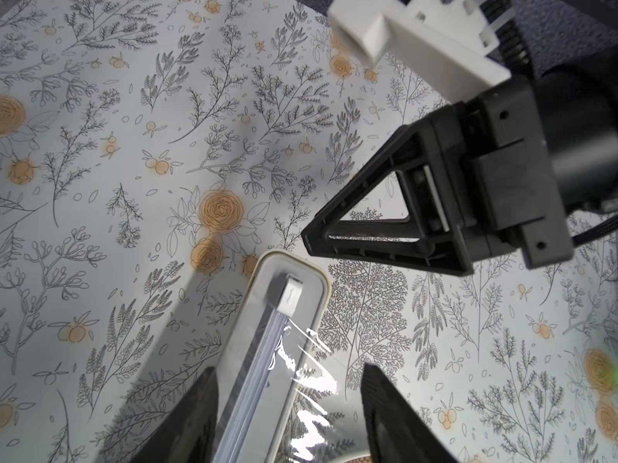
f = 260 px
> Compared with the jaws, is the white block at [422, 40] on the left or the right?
Hmm, right.
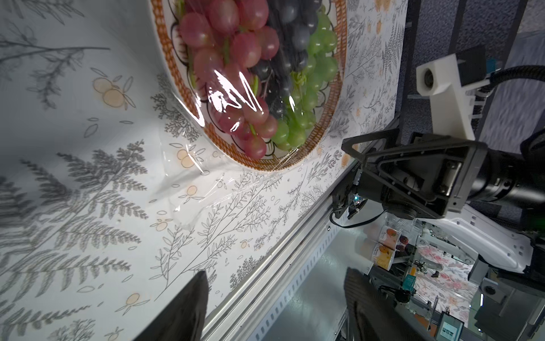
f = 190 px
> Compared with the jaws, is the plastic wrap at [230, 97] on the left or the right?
Hmm, left.
